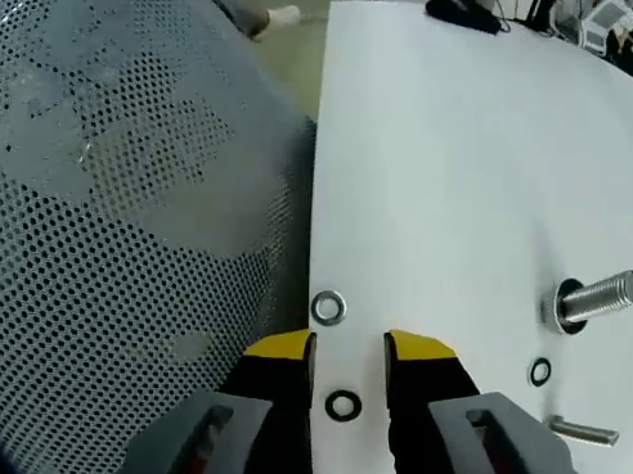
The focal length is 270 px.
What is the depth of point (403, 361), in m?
0.081
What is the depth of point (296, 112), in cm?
20.6
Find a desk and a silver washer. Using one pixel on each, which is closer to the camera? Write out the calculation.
Desk: pixel (461, 136), depth ≈ 19.1 cm
Silver washer: pixel (327, 307), depth ≈ 14.2 cm
Compare the depths: 14.2 < 19.1
Closer: silver washer
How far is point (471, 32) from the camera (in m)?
0.274
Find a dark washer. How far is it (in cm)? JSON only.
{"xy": [344, 405], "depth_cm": 11.8}
